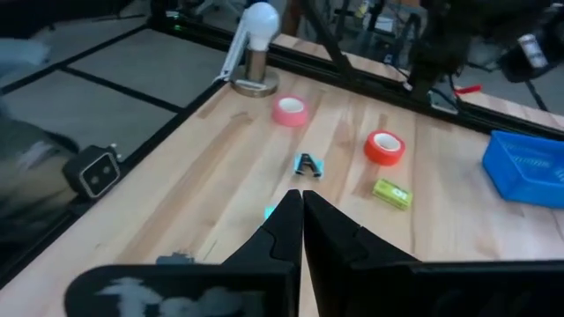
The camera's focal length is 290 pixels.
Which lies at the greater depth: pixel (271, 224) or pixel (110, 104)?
Farther: pixel (110, 104)
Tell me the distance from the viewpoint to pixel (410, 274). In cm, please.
4 centimetres, roughly.
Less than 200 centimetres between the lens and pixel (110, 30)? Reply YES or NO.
NO
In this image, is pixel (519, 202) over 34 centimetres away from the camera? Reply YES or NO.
YES
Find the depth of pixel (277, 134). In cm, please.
48 centimetres or so.
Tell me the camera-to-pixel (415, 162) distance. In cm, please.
Close to 47 centimetres.
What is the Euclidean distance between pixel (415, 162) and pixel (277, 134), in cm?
It's about 23 centimetres.
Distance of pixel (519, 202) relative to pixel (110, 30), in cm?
I'd say 301 centimetres.
